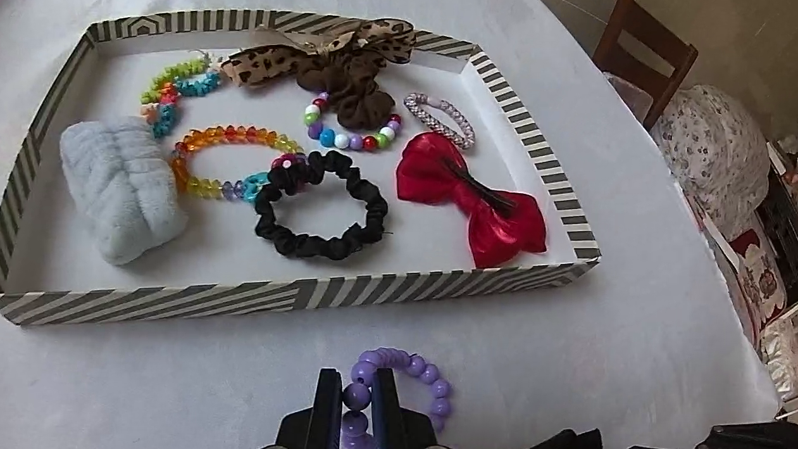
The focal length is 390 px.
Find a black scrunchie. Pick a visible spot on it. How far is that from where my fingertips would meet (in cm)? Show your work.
Where the fingertips would meet: pixel (357, 381), depth ≈ 13.1 cm
Black scrunchie: pixel (286, 180), depth ≈ 19.1 cm
Ahead = object depth - fingertip depth = 19.1 - 13.1 = 6.0 cm
Right of the fingertips ≈ -3.6 cm
Down from the fingertips ≈ -8.6 cm
Straight-line distance = √(ahead² + right² + down²) = √(6.0² + (-3.6)² + (-8.6)²) = 11.1 cm
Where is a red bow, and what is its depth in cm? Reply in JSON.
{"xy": [504, 223], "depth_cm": 22.3}
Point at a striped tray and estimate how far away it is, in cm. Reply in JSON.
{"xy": [328, 291], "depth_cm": 16.2}
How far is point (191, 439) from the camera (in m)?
0.145
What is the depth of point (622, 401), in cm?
21.3
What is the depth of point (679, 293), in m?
0.289
